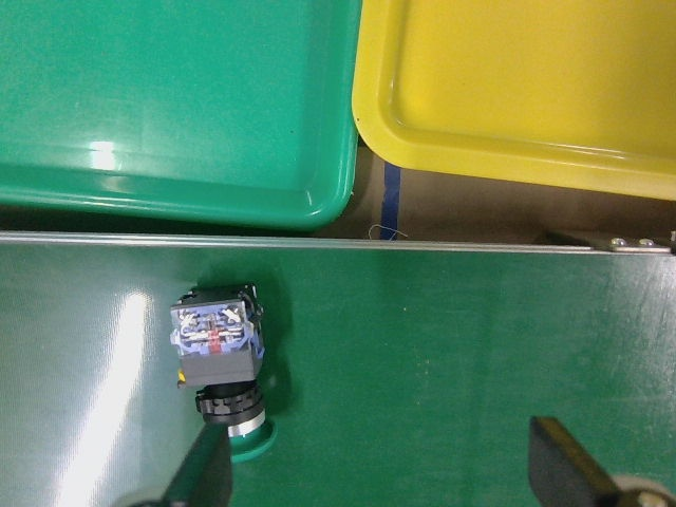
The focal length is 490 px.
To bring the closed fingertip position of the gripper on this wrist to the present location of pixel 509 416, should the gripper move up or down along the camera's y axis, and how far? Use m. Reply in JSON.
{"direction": "down", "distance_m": 0.026}

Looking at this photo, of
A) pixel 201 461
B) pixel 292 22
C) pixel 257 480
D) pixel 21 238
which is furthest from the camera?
pixel 292 22

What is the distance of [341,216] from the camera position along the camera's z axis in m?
0.30

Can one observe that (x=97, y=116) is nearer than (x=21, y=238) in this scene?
No

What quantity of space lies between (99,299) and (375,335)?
0.14 metres

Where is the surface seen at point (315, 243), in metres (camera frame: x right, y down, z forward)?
(-0.012, -0.006, 0.239)

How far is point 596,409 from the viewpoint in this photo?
0.26 meters

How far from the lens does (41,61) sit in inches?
11.01

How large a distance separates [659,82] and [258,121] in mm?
240

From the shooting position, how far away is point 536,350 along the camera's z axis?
24.8cm

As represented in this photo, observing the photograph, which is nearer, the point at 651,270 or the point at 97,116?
the point at 651,270

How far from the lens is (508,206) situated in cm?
30.5

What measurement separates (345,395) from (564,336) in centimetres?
11.4

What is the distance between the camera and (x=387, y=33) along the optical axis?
0.26m

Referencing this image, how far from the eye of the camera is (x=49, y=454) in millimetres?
250

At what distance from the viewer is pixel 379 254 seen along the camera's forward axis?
9.32 inches

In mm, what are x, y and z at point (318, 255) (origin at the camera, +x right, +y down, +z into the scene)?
(-10, 0, 236)

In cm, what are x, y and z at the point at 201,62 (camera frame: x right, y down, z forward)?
(-8.0, -11.1, 28.2)

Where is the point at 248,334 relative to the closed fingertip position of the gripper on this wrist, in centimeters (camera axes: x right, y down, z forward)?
(-5.3, -2.2, 6.3)

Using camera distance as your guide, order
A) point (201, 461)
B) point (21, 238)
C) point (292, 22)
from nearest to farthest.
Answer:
1. point (201, 461)
2. point (21, 238)
3. point (292, 22)

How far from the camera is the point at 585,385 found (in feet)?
0.83

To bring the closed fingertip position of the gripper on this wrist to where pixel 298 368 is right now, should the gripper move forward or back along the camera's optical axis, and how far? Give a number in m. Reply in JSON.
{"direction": "forward", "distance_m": 0.086}

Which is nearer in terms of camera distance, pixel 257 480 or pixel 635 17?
pixel 257 480

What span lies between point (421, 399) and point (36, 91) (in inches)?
10.92

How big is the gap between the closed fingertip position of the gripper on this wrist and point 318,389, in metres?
0.09

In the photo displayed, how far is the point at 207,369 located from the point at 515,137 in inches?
8.62

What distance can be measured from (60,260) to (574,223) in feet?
0.95
